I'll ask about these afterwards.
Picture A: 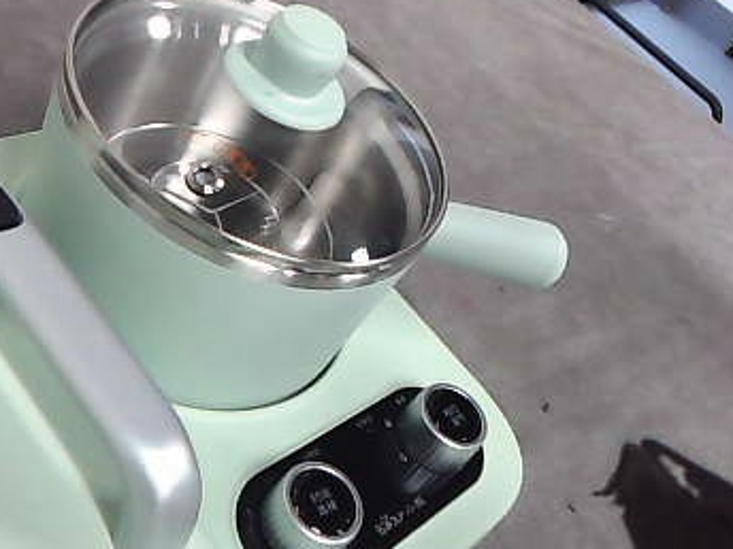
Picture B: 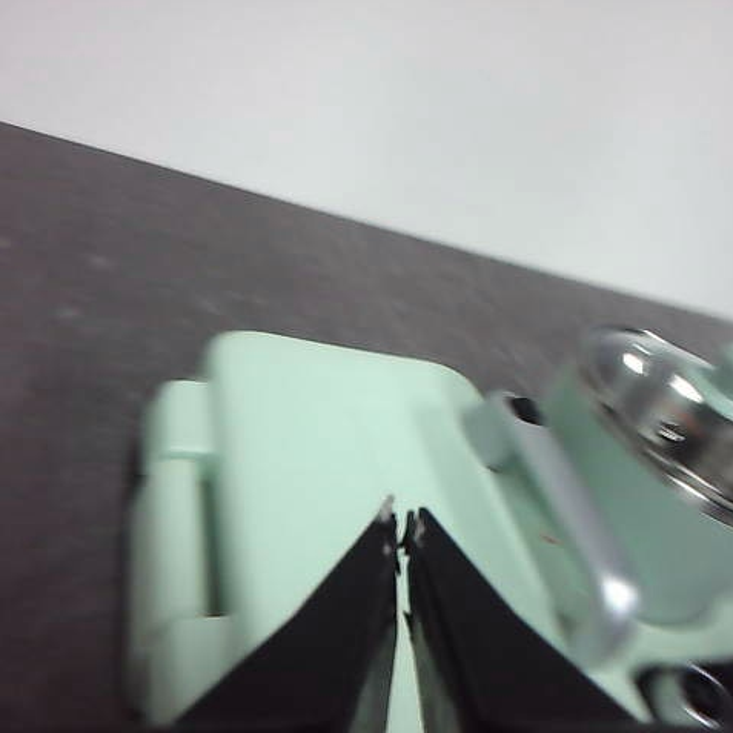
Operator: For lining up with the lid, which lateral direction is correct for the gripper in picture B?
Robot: right
